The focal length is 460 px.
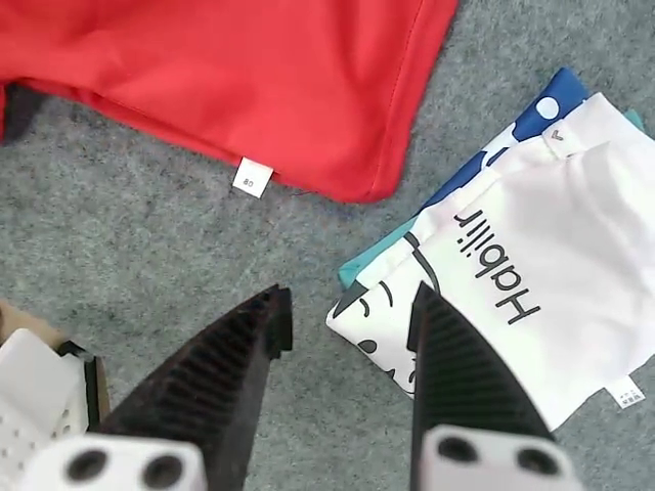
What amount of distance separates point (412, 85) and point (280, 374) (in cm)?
18.5

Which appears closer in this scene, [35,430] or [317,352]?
[35,430]

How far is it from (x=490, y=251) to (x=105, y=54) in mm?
199

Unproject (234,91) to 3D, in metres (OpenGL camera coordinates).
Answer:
(-0.040, 0.068, -0.215)

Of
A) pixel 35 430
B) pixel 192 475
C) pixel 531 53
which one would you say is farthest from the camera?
pixel 531 53

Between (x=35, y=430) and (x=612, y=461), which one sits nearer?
(x=35, y=430)

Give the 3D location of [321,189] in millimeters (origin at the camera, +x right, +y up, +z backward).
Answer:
(0, 25, -230)

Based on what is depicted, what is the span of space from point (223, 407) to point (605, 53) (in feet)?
0.891

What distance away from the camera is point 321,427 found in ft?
1.019

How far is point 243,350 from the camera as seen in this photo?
10.8 cm

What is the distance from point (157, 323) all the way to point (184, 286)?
2.7 cm

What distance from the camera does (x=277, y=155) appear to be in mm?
222

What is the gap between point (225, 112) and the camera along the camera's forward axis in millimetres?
216

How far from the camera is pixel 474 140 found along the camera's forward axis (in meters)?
0.256

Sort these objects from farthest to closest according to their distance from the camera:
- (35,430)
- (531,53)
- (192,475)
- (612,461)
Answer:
(612,461)
(531,53)
(35,430)
(192,475)

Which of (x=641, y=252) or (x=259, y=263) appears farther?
(x=259, y=263)

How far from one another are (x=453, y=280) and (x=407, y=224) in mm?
39

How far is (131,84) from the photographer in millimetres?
206

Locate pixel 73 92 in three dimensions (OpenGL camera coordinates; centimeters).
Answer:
(-11.1, 6.6, -20.9)

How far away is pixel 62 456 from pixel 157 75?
0.175 meters

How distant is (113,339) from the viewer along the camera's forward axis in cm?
26.2

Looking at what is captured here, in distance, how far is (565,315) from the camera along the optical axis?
24.1 centimetres

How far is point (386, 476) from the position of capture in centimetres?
33.7
